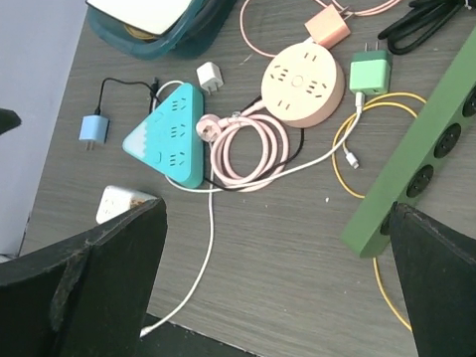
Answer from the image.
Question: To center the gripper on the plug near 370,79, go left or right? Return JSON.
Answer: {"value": "right"}

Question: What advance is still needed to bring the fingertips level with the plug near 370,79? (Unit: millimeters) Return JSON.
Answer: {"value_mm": 268}

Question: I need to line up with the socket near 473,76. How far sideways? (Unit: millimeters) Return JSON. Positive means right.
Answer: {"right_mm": 168}

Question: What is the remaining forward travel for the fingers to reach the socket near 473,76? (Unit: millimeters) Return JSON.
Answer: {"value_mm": 193}

